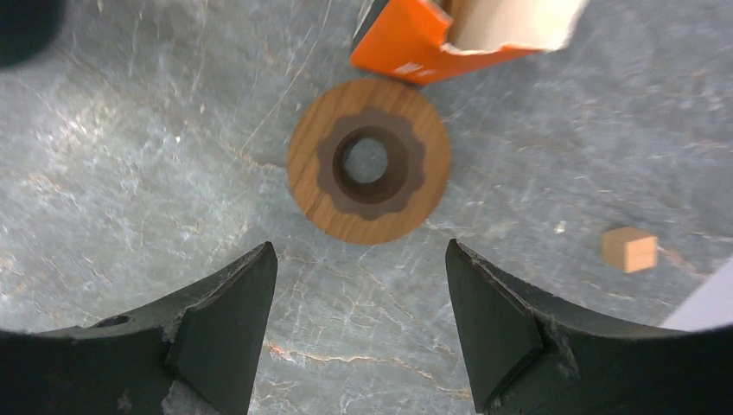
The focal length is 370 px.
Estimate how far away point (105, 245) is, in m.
0.236
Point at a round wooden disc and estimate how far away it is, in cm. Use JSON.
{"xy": [390, 97], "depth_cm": 21.6}
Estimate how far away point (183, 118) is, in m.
0.225
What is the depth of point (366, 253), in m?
0.266
